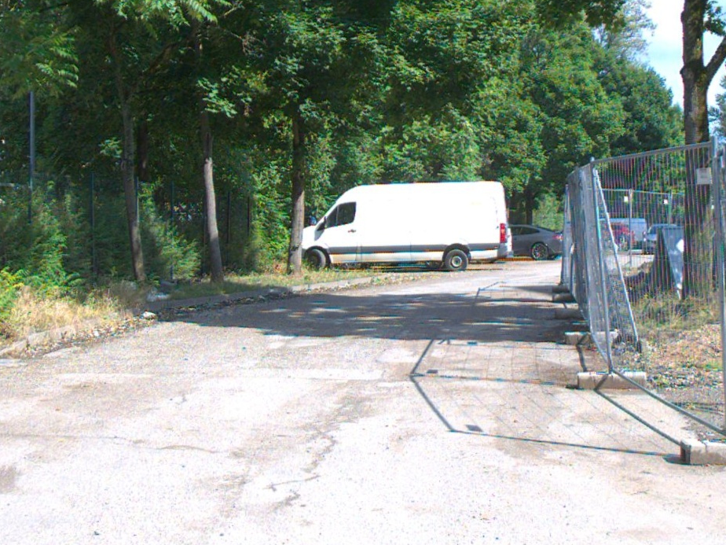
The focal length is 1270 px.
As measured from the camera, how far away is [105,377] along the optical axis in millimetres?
12442

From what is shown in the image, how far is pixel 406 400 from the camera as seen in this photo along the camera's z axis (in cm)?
1109

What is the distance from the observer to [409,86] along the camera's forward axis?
96.4 feet

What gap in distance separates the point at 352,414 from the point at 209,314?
9633 mm

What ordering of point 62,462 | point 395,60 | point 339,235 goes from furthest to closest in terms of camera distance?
1. point 339,235
2. point 395,60
3. point 62,462

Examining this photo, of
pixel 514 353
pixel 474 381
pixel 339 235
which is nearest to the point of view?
pixel 474 381

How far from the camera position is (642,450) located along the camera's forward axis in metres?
8.59

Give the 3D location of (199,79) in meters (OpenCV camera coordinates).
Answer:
(-3.24, -3.62, 24.90)

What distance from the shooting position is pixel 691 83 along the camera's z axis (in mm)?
16583

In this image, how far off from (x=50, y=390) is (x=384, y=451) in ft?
13.8

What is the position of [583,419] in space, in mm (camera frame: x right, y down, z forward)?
(1720, 1094, 9973)

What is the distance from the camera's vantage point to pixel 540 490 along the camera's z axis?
24.2 feet

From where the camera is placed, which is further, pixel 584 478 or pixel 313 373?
pixel 313 373

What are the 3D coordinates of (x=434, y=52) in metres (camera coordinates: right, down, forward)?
(1.61, -4.76, 28.72)

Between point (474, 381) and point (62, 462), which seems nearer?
point (62, 462)

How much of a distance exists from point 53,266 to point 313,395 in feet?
28.2

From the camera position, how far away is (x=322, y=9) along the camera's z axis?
85.8 ft

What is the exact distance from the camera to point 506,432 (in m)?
9.40

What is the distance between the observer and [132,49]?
23.2 m

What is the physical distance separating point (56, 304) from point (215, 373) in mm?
4610

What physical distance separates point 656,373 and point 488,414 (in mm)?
2608

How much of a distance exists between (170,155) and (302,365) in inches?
953

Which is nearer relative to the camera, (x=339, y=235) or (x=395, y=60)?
(x=395, y=60)
